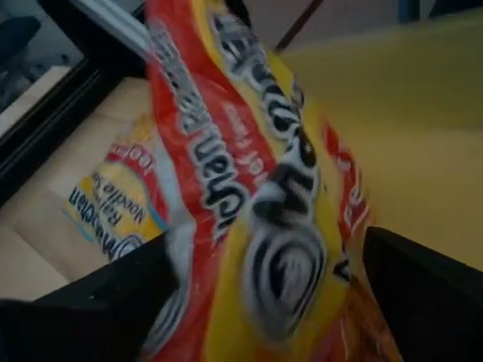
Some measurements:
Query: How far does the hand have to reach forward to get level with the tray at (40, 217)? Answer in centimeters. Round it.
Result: 15
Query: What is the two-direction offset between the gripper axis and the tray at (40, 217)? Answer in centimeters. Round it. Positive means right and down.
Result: [-19, 6]
